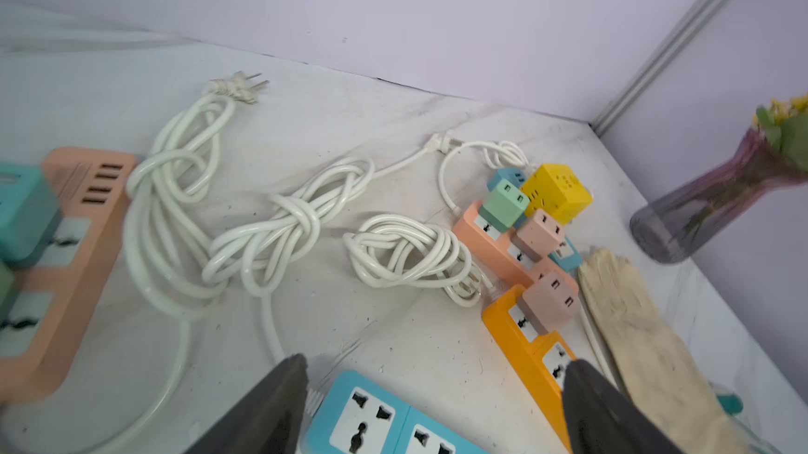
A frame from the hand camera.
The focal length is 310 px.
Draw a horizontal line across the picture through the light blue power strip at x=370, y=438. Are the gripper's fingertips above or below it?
The gripper's fingertips appear above the light blue power strip at x=370, y=438 in the picture.
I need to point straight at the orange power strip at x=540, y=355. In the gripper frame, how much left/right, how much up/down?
The alignment correction needed for the orange power strip at x=540, y=355 in the gripper's frame is 97 mm right and 171 mm down.
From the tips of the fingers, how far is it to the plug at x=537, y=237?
From the fingertips, the distance to the plug at x=537, y=237 comes to 280 mm.
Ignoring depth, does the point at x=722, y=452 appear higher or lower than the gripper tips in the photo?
In the photo, the point at x=722, y=452 appears lower than the gripper tips.
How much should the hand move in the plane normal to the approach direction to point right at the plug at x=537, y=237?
To line the gripper up with the plug at x=537, y=237 in its own frame, it should move 111 mm right and 106 mm down.
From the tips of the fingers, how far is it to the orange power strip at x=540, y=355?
From the fingertips, the distance to the orange power strip at x=540, y=355 comes to 242 mm.
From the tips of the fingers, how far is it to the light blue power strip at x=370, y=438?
From the fingertips, the distance to the light blue power strip at x=370, y=438 comes to 154 mm.
